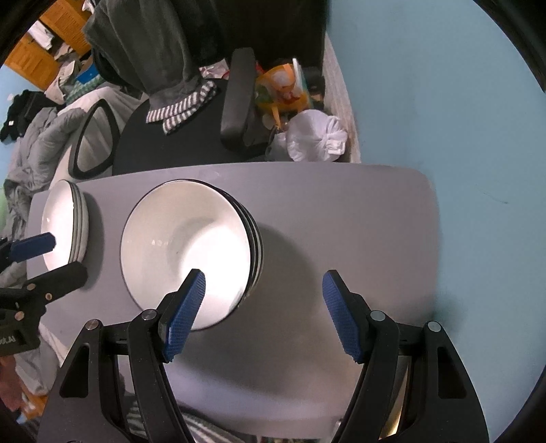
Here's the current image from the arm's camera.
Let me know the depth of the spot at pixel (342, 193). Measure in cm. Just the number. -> 20.5
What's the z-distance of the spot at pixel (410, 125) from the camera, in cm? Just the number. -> 22.5
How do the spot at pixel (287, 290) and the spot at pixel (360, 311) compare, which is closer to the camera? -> spot at pixel (360, 311)
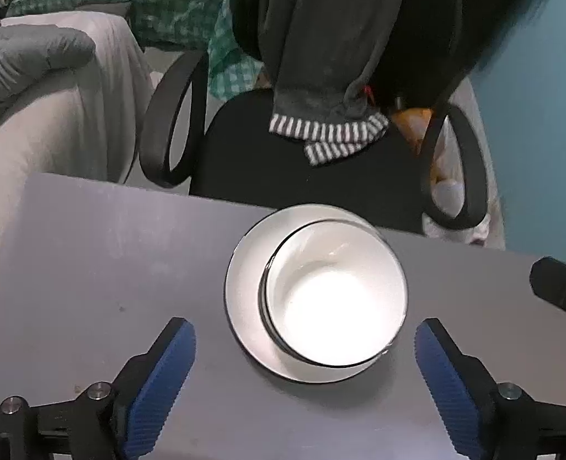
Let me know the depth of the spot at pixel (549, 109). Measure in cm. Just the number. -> 54.8
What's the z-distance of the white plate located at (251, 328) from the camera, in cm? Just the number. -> 27.1
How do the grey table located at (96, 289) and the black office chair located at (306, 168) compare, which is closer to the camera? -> grey table
